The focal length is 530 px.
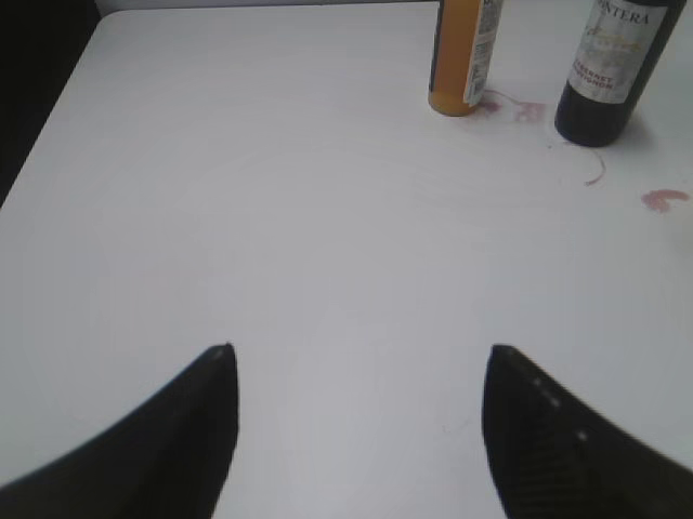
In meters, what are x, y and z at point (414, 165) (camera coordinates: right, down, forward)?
(0.056, -0.067, 0.461)

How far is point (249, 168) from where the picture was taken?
46.6 centimetres

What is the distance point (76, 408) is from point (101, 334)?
51 mm

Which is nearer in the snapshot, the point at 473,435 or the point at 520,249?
the point at 473,435

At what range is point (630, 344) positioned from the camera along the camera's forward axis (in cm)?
35.0

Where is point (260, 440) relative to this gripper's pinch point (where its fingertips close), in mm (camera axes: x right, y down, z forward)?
(-56, 86, 199)

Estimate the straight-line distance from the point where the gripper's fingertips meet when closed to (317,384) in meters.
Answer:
0.23

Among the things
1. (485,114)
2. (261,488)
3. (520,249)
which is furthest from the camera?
(485,114)

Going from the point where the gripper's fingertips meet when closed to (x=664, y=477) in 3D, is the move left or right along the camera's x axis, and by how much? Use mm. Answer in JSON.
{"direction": "right", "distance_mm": 39}

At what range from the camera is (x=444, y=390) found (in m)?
0.33

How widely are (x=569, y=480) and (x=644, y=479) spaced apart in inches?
0.48

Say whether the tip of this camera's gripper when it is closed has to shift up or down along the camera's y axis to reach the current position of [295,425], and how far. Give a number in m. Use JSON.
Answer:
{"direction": "down", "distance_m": 0.078}

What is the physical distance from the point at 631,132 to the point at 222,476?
1.593ft

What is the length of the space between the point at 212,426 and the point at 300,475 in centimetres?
22.9

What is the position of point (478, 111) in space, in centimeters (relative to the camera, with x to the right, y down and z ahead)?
(12.1, -12.4, 50.3)

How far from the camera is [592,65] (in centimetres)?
41.7

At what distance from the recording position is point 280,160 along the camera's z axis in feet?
1.54

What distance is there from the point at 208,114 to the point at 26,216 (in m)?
0.18

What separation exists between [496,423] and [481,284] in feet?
0.92

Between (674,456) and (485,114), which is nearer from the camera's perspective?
(674,456)

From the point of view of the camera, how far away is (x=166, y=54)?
57.7 cm

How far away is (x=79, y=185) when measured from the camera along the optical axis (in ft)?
1.50

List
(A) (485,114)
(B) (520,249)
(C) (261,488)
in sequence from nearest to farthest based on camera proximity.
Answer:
(C) (261,488)
(B) (520,249)
(A) (485,114)

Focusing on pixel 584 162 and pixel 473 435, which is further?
pixel 584 162

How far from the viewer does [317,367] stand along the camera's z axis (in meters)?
0.35

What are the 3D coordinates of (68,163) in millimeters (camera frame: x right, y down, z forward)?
(-248, -70, 473)

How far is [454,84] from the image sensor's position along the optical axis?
1.550 ft
